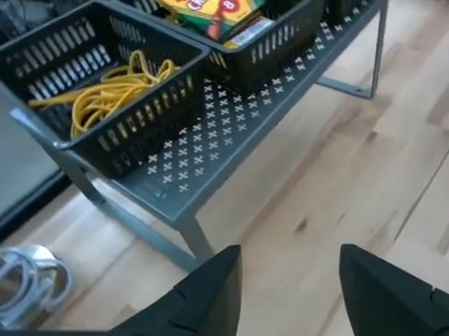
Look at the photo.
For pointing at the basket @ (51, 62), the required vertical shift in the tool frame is up.
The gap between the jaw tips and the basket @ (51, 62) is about 29 cm.
